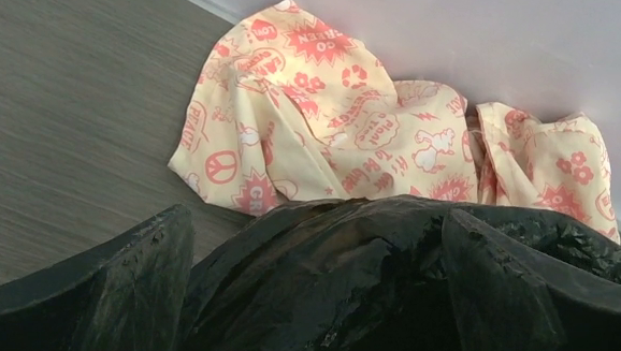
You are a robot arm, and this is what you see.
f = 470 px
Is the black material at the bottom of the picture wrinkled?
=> Yes, it is wrinkled.
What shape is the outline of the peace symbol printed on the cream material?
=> A circle
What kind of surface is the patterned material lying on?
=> It lies on a dark grey-brown surface with a wood-like grain.
Range to the point at [214, 233] in millimetres?
=> It's roughly 381mm from the lens.
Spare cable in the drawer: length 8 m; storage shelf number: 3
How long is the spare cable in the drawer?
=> 8 m
